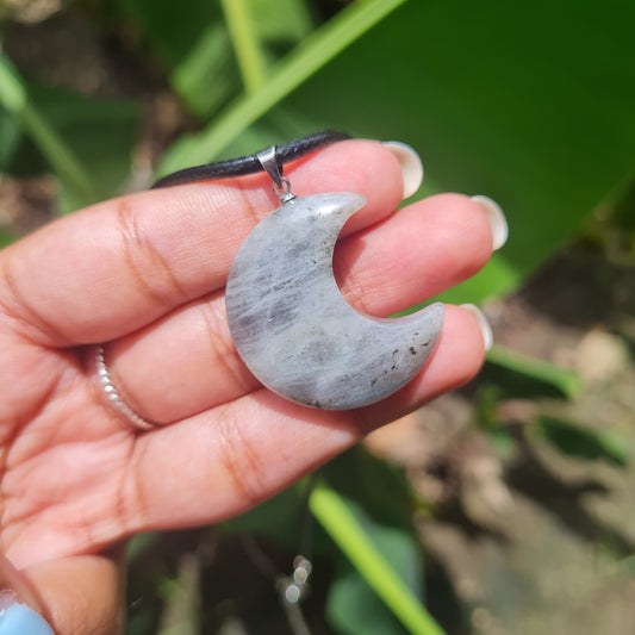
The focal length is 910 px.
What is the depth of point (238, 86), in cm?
25.0
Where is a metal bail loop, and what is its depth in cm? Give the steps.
Pixel: (275, 174)
Edge pixels: (265, 150), (287, 201)
Apparent size = sqrt((287 - 265)^2 + (201 - 150)^2) = 56 px
True size ≈ 1.0 cm
Distance from the camera = focal length * true size / apparent size = 910 * 1.0 / 56 = 16.2 cm
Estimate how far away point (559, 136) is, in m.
0.18
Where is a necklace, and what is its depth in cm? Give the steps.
Pixel: (311, 299)
Edge pixels: (237, 161), (368, 404)
Apparent size = sqrt((368 - 237)^2 + (404 - 161)^2) = 276 px
True size ≈ 5.1 cm
Distance from the camera = focal length * true size / apparent size = 910 * 5.1 / 276 = 16.8 cm
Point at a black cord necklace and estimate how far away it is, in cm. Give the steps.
Pixel: (251, 161)
Edge pixels: (151, 187), (347, 135)
Apparent size = sqrt((347 - 151)^2 + (187 - 135)^2) = 203 px
True size ≈ 3.7 cm
Distance from the camera = focal length * true size / apparent size = 910 * 3.7 / 203 = 16.6 cm
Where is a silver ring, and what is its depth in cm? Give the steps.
Pixel: (117, 394)
Edge pixels: (95, 350), (142, 429)
Apparent size = sqrt((142 - 95)^2 + (429 - 350)^2) = 92 px
True size ≈ 1.8 cm
Distance from the camera = focal length * true size / apparent size = 910 * 1.8 / 92 = 17.8 cm
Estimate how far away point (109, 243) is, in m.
0.17
